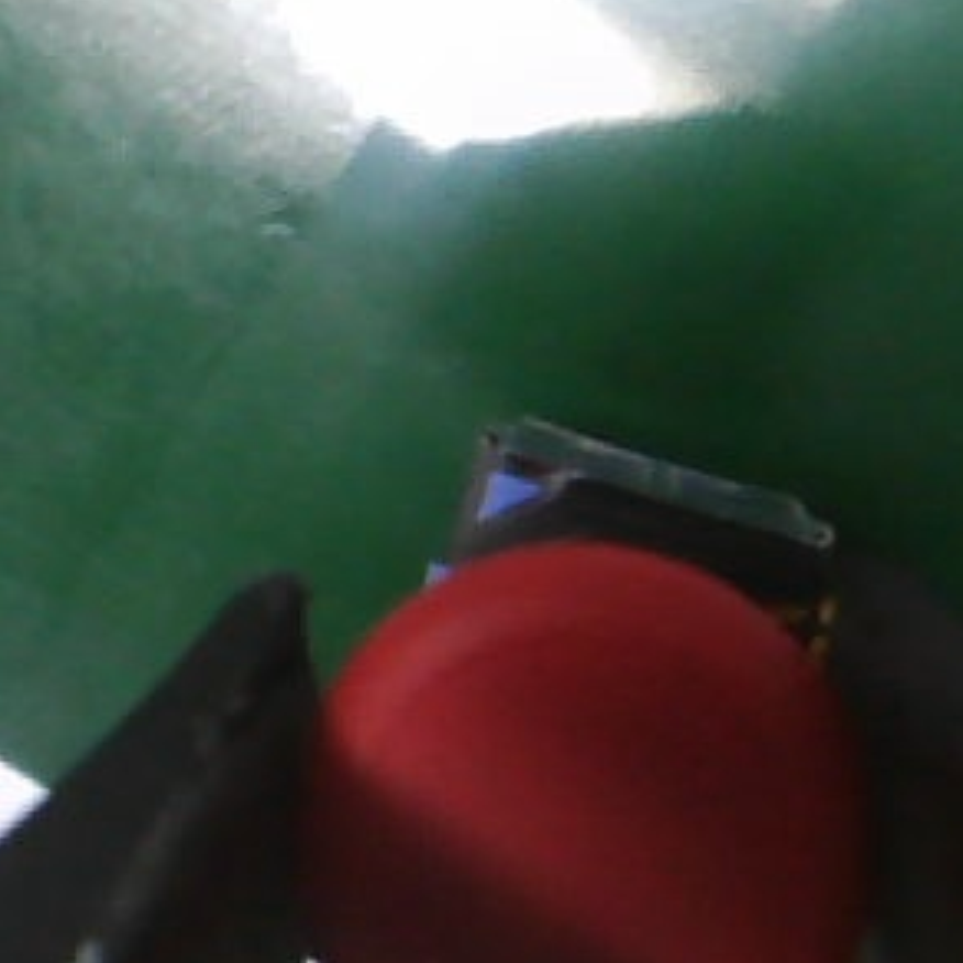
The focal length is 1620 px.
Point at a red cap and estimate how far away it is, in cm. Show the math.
Position in the image: (585, 806)
Endpoints: (308, 812), (862, 812)
Span in the image = 862 - 308 = 554 px
Real span ≈ 3.2 cm
Distance from the camera = focal length · real span / span in the image = 1620 · 3.2 / 554 = 9.4 cm
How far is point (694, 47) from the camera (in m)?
0.183
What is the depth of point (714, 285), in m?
0.184
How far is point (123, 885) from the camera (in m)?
0.076
